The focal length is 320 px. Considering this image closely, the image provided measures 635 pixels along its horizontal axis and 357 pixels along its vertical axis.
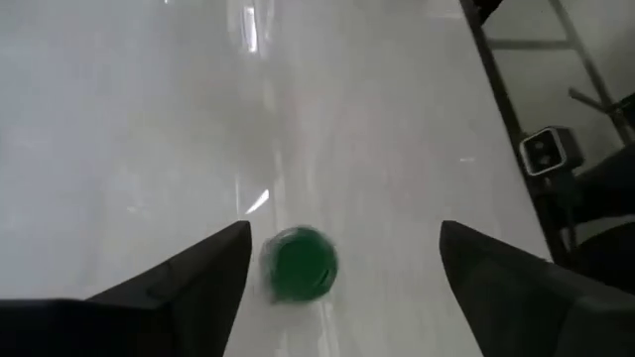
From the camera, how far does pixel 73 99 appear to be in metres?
0.311

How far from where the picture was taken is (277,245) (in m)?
0.192

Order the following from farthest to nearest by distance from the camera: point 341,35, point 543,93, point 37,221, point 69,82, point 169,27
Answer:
point 543,93
point 341,35
point 169,27
point 69,82
point 37,221

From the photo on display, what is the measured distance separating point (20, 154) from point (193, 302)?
32.9 centimetres

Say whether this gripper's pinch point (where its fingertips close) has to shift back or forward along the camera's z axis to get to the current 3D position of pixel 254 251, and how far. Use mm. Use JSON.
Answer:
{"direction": "forward", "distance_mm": 184}

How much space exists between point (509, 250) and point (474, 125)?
0.352 metres

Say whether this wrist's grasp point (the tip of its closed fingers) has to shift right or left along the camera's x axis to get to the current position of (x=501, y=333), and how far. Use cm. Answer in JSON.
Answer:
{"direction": "right", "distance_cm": 3.3}

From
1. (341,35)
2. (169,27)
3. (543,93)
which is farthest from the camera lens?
(543,93)

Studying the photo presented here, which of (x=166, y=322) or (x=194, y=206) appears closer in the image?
(x=166, y=322)

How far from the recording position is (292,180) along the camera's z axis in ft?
1.060

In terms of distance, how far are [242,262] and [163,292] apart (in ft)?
0.122

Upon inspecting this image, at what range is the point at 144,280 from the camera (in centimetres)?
6.5

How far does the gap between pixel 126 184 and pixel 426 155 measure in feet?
1.008

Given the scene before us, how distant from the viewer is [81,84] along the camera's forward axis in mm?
318

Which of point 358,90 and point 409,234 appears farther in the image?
point 358,90

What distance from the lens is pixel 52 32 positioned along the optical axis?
0.331 metres

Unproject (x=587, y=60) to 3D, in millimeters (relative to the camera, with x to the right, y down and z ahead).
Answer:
(1483, -667, 1757)

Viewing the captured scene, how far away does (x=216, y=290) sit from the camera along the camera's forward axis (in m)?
0.078

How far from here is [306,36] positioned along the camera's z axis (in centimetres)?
39.1

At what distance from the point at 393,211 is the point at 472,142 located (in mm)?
142

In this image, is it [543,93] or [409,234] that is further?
[543,93]

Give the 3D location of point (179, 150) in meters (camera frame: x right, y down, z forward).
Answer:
(-0.137, -0.031, 0.313)

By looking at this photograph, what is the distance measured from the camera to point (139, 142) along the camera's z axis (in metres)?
0.309

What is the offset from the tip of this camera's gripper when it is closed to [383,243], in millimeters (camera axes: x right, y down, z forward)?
(53, 42, 209)

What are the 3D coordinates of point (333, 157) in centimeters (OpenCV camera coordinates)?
(1.5, -2.6, 34.1)

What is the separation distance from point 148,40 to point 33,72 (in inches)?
4.39

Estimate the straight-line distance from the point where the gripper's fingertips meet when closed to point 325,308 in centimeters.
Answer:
20.2
